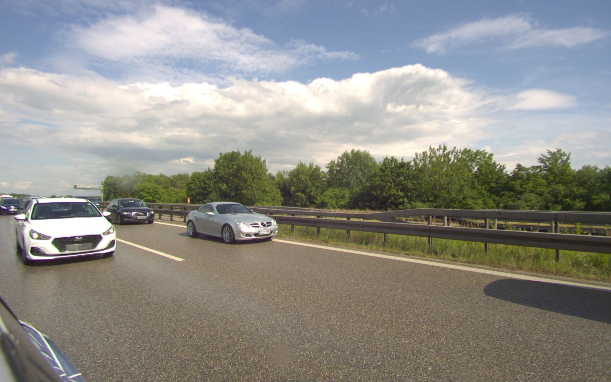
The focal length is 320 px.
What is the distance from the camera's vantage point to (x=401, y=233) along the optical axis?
8533mm

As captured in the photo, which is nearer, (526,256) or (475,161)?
(526,256)

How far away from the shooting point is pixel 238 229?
9965 mm

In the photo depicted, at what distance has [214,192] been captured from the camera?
65.7 metres

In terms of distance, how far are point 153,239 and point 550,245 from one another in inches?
447

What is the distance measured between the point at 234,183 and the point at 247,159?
29.6ft

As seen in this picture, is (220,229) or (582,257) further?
(220,229)

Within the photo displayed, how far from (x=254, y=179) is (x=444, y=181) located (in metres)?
35.6

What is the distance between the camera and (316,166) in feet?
155

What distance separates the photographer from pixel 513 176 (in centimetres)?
3125

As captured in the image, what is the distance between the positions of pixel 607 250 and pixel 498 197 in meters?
28.7

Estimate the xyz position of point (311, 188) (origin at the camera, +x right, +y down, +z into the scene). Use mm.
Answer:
(1575, -161, 47514)

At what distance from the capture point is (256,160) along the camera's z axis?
198 ft

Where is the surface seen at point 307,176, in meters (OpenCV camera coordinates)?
(0.99, -1.89, 47.79)

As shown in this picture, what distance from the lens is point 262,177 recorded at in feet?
193

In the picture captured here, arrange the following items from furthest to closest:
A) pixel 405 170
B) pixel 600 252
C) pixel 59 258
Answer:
pixel 405 170
pixel 59 258
pixel 600 252

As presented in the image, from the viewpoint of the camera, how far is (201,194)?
6759 centimetres

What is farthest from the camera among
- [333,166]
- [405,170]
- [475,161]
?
[333,166]

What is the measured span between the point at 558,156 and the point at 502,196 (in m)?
11.5

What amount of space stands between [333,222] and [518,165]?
2906 cm

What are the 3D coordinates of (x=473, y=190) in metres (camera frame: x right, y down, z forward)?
(17.41, 0.10, 32.07)

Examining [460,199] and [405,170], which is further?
[405,170]

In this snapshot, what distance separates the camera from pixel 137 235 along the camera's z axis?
502 inches
